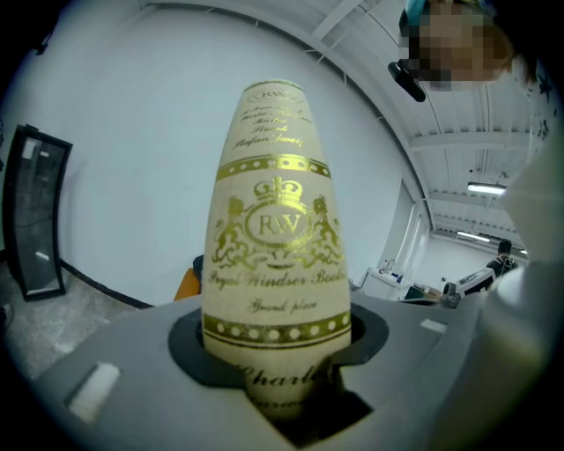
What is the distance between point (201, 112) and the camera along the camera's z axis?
587mm

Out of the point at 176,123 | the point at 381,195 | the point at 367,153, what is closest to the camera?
the point at 176,123

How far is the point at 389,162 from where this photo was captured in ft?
4.637

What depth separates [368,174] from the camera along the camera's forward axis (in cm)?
124.3

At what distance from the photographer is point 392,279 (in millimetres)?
1268

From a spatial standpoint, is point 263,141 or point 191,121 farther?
point 191,121

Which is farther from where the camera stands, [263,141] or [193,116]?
[193,116]

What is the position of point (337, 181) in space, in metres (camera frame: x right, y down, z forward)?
(0.476, -0.366, 1.069)

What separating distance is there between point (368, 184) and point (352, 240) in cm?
64.2

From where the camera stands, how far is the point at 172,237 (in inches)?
25.53

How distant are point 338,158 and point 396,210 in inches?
69.26

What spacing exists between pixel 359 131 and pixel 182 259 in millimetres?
1893

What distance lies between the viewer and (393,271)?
5.730ft

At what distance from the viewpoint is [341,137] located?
40.55 inches

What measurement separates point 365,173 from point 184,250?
1702mm

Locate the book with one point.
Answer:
[277, 221]

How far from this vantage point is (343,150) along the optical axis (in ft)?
3.461

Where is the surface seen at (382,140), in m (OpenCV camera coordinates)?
(1.305, -1.074, 1.304)
